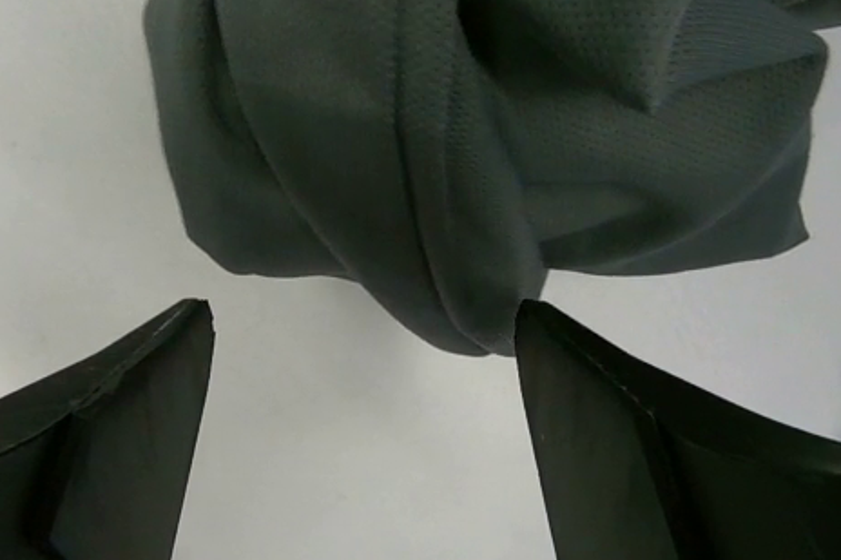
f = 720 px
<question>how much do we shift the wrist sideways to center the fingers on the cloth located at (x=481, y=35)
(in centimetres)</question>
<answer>right by 1.9 centimeters</answer>
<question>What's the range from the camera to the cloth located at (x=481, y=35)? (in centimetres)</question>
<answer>about 11.3 centimeters</answer>
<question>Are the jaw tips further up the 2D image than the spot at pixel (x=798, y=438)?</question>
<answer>yes</answer>
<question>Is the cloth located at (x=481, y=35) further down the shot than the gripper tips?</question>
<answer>no</answer>
